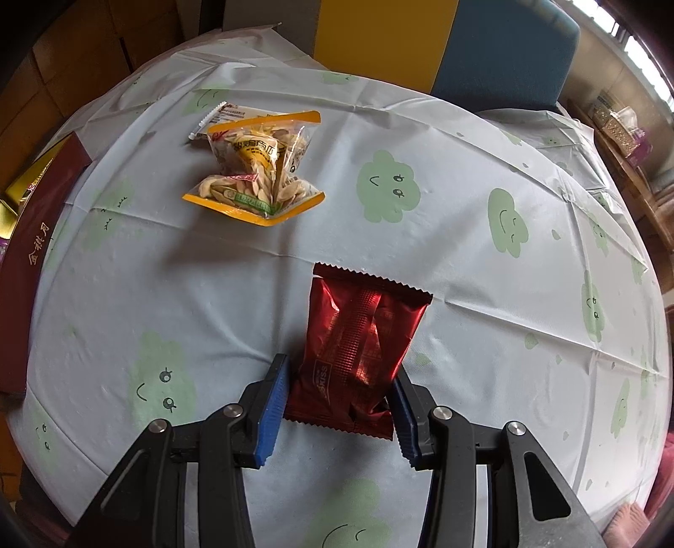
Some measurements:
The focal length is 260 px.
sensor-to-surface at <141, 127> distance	18.0 cm
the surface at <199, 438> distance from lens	6.3 cm
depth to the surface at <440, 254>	14.8 cm
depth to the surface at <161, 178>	15.3 cm
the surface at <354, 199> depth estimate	15.7 cm
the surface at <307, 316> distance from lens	12.9 cm
